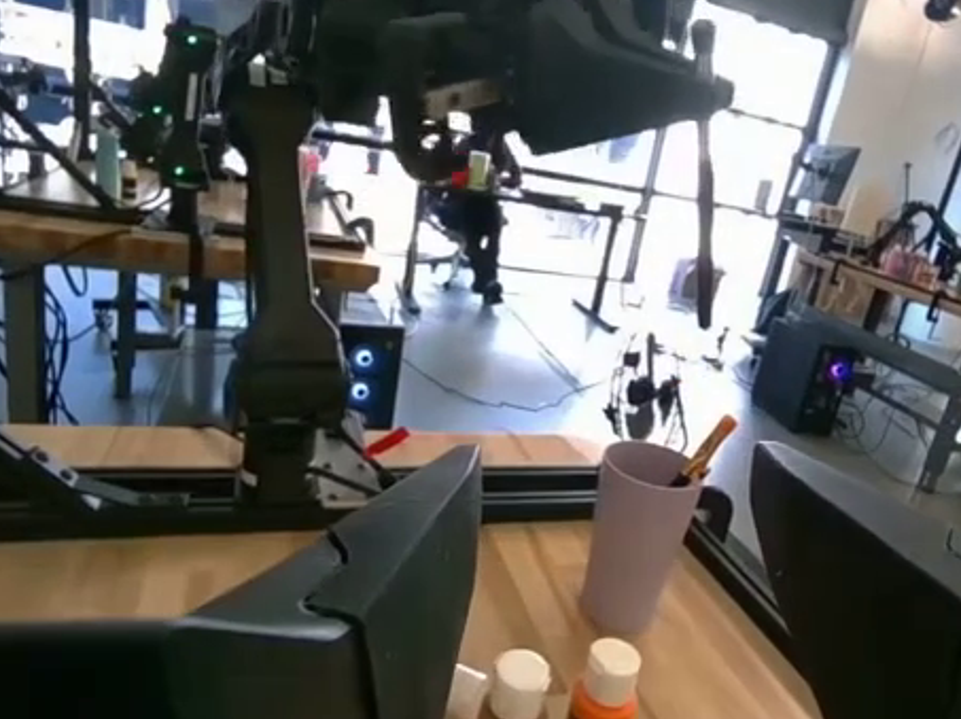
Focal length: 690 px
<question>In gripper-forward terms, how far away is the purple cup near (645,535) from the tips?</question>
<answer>33 cm</answer>
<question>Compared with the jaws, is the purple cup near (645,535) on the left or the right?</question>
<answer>Right</answer>
